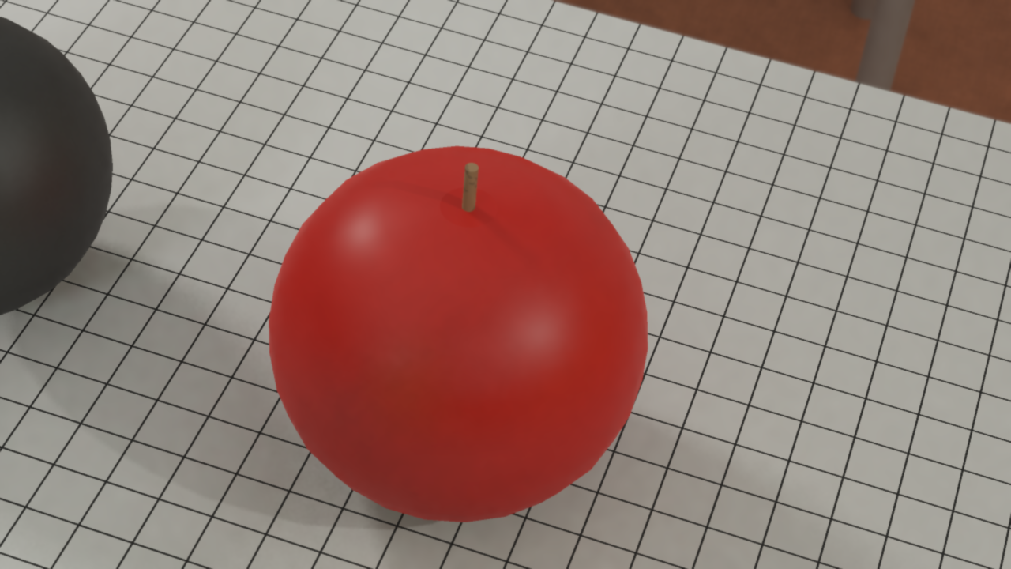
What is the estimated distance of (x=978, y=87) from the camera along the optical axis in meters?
1.89

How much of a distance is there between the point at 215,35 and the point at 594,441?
0.19 metres

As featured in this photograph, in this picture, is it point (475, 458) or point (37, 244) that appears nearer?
point (475, 458)

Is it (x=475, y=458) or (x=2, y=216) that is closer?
(x=475, y=458)

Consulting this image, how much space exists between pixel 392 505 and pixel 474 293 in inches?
1.98

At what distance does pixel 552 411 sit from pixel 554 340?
0.01 m

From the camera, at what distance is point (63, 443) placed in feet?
1.36

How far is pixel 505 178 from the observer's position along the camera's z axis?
1.248ft

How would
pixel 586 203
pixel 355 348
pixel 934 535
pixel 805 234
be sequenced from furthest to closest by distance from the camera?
pixel 805 234 → pixel 934 535 → pixel 586 203 → pixel 355 348

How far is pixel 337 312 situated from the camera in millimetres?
367

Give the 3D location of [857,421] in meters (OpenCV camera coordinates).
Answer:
(0.077, 0.030, 0.435)

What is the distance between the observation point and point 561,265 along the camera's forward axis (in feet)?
1.21

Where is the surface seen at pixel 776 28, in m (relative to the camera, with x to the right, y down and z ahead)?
(0.264, -0.250, 1.932)

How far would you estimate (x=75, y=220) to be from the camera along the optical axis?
1.347 ft

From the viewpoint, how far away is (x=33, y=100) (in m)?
0.40

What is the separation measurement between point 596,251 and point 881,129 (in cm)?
15.3

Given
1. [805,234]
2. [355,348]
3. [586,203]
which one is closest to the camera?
[355,348]

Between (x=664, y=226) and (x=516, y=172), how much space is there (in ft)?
0.32

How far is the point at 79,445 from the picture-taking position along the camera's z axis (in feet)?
1.36

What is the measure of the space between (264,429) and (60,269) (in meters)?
0.06

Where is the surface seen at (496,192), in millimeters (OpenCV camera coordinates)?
(-2, -18, 376)

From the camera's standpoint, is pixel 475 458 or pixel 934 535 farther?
pixel 934 535

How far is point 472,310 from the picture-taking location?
361 millimetres
